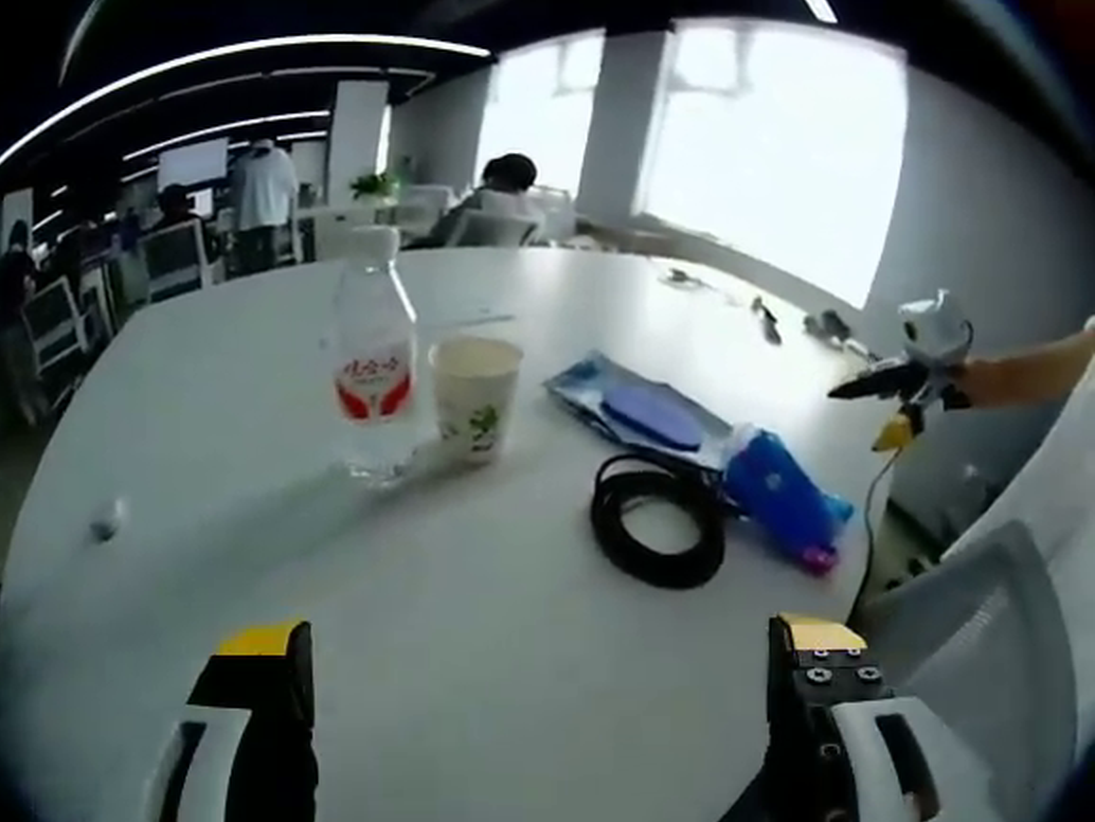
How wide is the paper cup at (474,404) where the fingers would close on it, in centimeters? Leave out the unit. 5.7
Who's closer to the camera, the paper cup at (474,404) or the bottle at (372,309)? bottle
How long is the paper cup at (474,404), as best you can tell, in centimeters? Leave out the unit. 9.6
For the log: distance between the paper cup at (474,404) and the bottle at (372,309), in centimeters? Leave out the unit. 10.1
